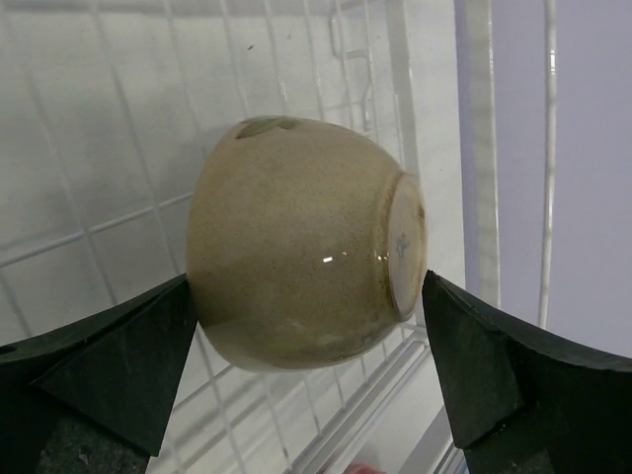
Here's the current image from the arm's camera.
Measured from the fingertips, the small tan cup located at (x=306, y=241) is 3.7 centimeters away.
